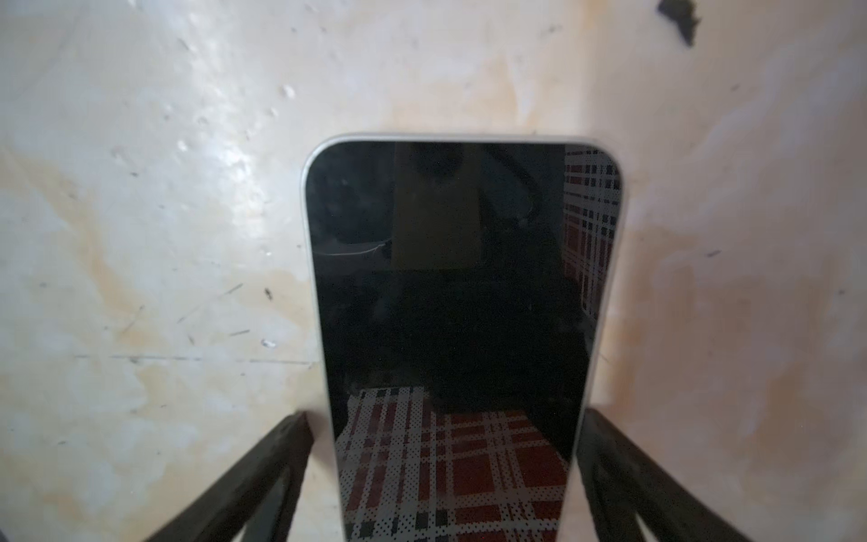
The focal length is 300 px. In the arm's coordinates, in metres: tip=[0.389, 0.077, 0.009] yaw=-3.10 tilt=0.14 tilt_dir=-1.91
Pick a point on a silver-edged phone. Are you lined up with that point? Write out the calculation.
Silver-edged phone: pixel (459, 282)
Going straight down, the gripper lands at: (438, 436)
Gap right in the picture: about 0.005 m
Gap up in the picture: about 0.049 m
Picture right, in the arm's axes = (cos(yaw), sin(yaw)) = (cos(-3.10), sin(-3.10)) = (-0.999, -0.042)
Picture up, in the arm's axes = (-sin(yaw), cos(yaw)) = (0.042, -0.999)
Move = gap right * picture right + gap up * picture up = 0.005 * (-0.999, -0.042) + 0.049 * (0.042, -0.999) = (-0.003, -0.049) m
Target = tip + move = (0.389, 0.077) + (-0.003, -0.049) = (0.386, 0.028) m
Distance to move = sqrt((-0.003)^2 + (-0.049)^2) = 0.049 m
Lined up (within 0.02 m)? 0.049 >= 0.02, so no
